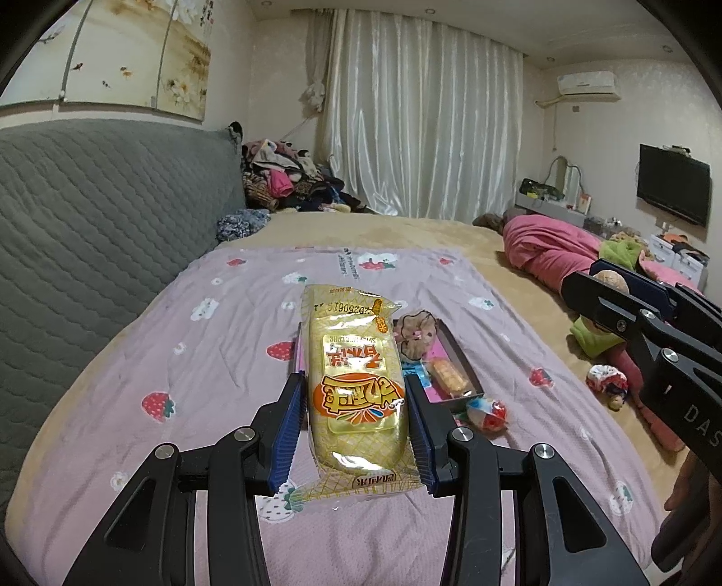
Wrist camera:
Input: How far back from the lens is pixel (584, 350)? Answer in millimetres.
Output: 520 millimetres
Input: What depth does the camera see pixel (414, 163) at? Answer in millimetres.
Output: 2443 millimetres
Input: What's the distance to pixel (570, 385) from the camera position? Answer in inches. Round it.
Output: 17 inches
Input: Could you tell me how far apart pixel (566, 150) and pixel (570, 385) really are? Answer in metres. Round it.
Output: 3.34 metres
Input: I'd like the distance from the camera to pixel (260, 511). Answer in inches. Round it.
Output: 10 inches
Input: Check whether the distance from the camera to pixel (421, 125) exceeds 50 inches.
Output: Yes
